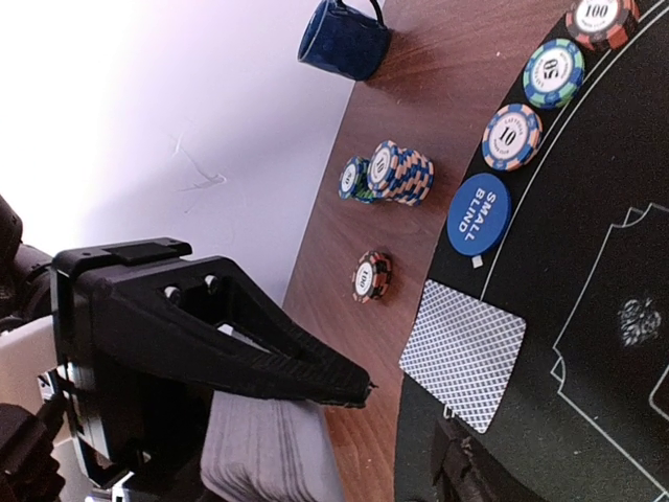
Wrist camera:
the spot at pixel <335, 201> depth: 418 millimeters
nearer the camera, the spot at pixel <557, 438> or the spot at pixel <192, 41>: The spot at pixel <557, 438>
depth at the spot at pixel <422, 487>: 178 millimeters
the spot at pixel <335, 201> ↔ the spot at pixel <460, 452> distance: 365 millimeters
